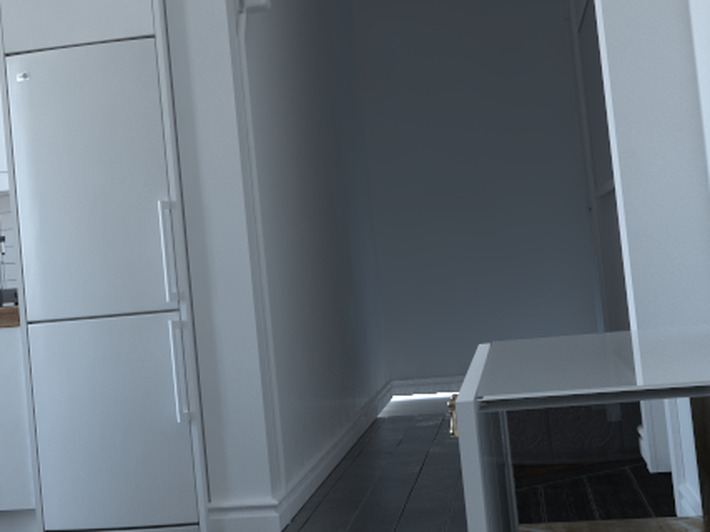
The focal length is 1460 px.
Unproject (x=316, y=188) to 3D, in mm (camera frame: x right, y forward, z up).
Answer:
(-192, 7264, 384)

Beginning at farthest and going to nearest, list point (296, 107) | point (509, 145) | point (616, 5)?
1. point (509, 145)
2. point (296, 107)
3. point (616, 5)

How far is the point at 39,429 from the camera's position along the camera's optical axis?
5270mm

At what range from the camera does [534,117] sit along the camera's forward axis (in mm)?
9911

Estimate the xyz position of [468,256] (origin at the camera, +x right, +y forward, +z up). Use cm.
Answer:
(74, 997, 7)

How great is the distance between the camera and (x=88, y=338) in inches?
206

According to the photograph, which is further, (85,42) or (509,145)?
(509,145)

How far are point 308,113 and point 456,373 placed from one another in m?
3.26

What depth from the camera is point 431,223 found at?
32.8 ft

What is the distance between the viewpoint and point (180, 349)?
5212 mm

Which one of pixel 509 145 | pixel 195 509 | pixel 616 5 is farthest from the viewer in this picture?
pixel 509 145

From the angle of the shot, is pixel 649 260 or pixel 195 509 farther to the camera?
pixel 195 509

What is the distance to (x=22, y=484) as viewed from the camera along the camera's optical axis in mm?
5285

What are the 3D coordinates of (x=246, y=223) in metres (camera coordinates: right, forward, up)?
(-0.39, 5.26, 0.15)

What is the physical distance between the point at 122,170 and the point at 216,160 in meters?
0.34

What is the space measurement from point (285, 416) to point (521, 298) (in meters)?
4.47

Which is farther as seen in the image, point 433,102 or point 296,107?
point 433,102

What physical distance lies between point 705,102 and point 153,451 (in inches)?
98.8

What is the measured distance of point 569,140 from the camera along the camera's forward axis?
989 cm

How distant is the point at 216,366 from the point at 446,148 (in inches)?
196

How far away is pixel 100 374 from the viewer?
5.22 m

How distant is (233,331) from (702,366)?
304 cm

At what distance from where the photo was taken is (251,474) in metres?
5.26
